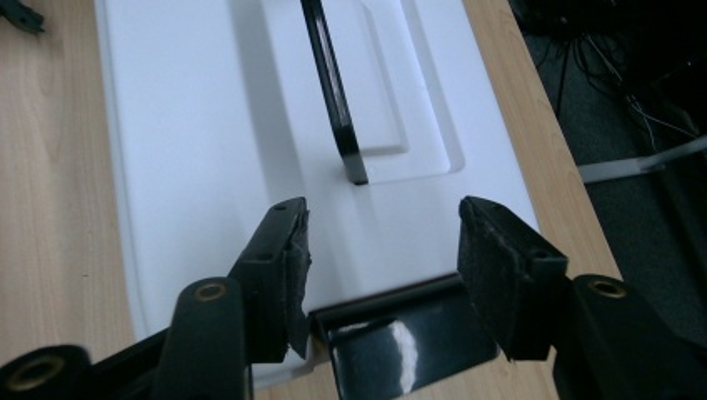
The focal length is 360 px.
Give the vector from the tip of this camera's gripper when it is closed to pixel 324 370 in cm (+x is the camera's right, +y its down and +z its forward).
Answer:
(-2.9, 11.6, 15.2)

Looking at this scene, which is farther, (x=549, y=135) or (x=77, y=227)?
(x=549, y=135)

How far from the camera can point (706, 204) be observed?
145.5cm

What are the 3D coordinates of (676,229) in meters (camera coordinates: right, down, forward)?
(1.231, 0.107, 1.363)

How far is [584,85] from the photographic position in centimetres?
140.7

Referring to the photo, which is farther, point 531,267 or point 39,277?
point 39,277

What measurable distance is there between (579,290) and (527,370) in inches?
12.05

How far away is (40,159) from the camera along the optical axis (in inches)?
9.49

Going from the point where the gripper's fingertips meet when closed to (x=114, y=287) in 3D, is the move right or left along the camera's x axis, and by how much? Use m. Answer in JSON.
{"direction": "left", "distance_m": 0.165}

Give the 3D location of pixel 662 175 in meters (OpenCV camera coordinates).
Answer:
(1.230, -0.100, 1.420)

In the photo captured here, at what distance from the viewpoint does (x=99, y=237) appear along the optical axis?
9.47 inches

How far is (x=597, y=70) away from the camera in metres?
1.454

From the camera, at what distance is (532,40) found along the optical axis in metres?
1.370

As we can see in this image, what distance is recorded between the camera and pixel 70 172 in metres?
0.245

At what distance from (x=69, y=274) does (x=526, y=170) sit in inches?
15.62

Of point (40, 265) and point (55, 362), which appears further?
point (40, 265)

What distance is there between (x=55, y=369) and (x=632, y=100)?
1.903 metres

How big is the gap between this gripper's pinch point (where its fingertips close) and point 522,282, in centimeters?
4.8

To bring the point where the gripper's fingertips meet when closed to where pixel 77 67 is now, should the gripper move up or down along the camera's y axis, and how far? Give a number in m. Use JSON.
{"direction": "up", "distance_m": 0.106}

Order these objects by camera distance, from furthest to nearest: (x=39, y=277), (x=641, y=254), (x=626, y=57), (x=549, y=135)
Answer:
(x=626, y=57) → (x=641, y=254) → (x=549, y=135) → (x=39, y=277)

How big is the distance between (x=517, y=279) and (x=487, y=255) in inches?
0.50

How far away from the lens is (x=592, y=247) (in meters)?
0.378

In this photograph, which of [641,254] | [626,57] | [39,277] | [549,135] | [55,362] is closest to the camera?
[55,362]

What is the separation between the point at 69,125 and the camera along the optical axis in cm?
25.1

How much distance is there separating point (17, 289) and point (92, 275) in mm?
39

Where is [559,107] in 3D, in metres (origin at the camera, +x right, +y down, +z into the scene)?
(0.765, -0.346, 1.327)

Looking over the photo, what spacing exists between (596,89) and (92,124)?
168.8 cm
